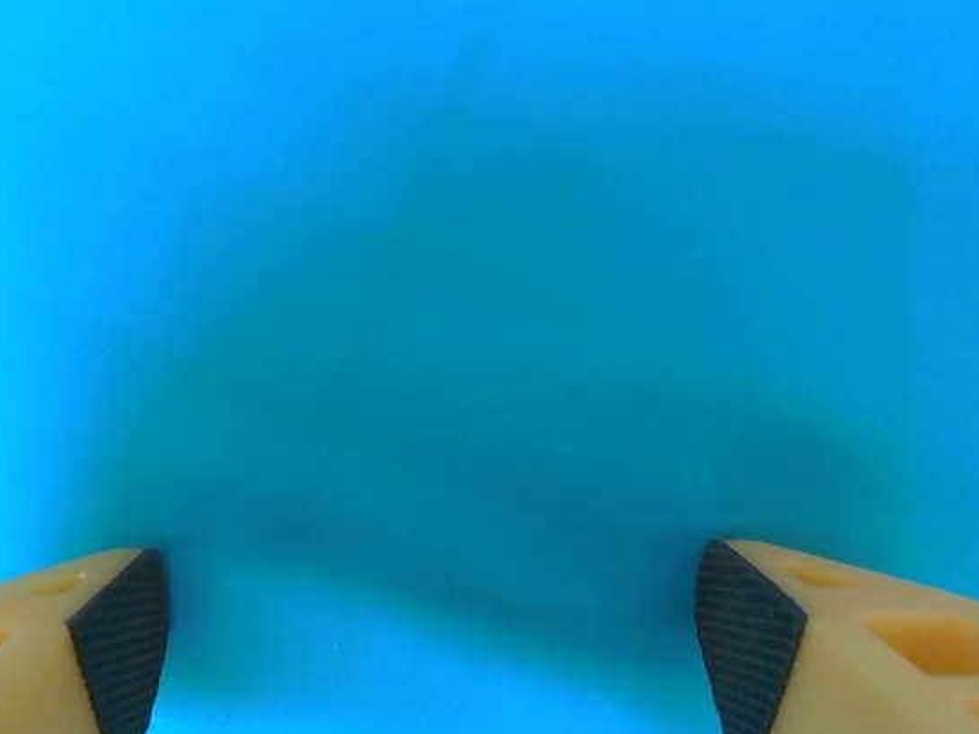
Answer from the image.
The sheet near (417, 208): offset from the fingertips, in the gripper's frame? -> left by 0.2 cm; up by 4.6 cm; forward by 1.6 cm
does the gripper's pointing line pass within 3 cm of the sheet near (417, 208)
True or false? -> false
